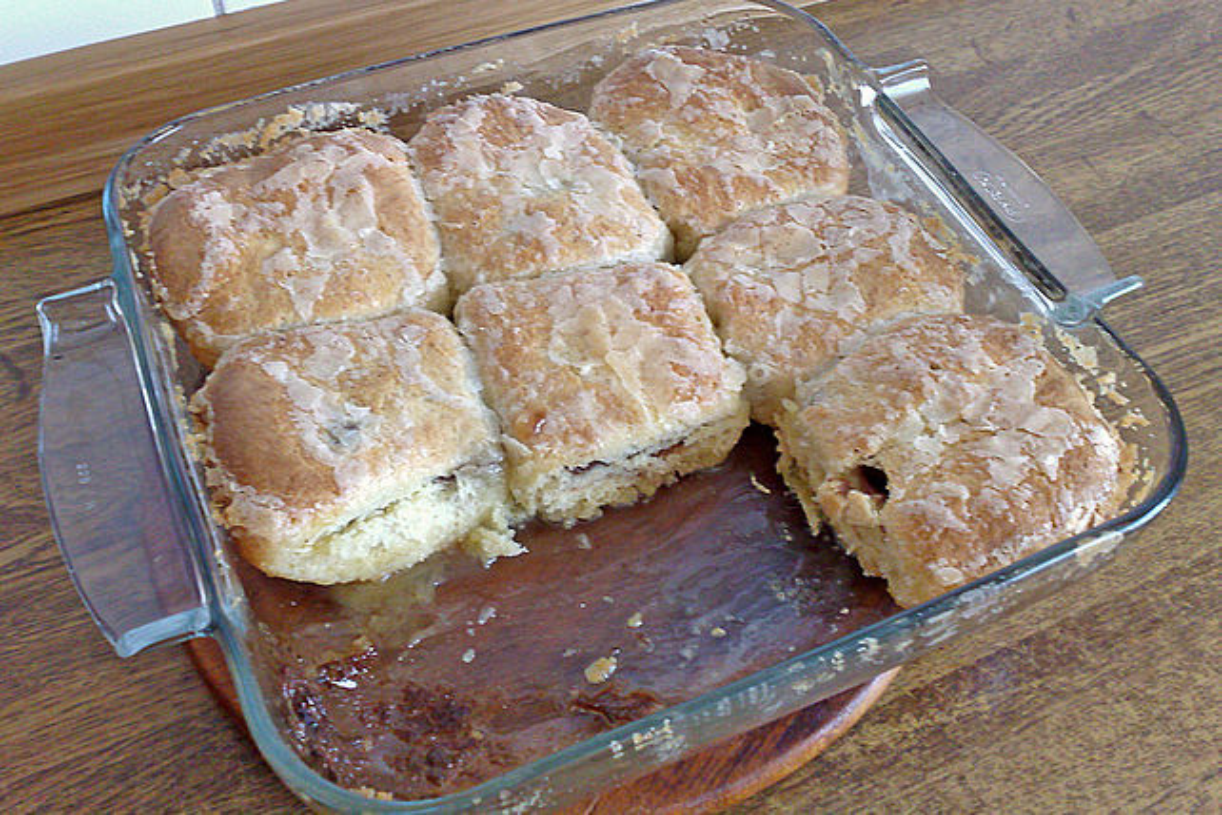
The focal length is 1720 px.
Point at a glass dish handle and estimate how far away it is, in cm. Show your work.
Pixel: (113, 478)
Endpoints: (67, 292), (151, 642)
Apparent size = sqrt((151 - 67)^2 + (642 - 292)^2) = 360 px
Real size ≈ 8.8 cm
Depth = focal length * real size / apparent size = 1720 * 8.8 / 360 = 42.0 cm
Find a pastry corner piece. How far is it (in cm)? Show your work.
Pixel: (950, 452)
Endpoints: (783, 452), (1118, 452)
Apparent size = 1118 - 783 = 335 px
Real size ≈ 8.6 cm
Depth = focal length * real size / apparent size = 1720 * 8.6 / 335 = 44.2 cm
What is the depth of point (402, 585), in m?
0.44
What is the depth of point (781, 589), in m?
0.44
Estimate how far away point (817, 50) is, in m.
0.54
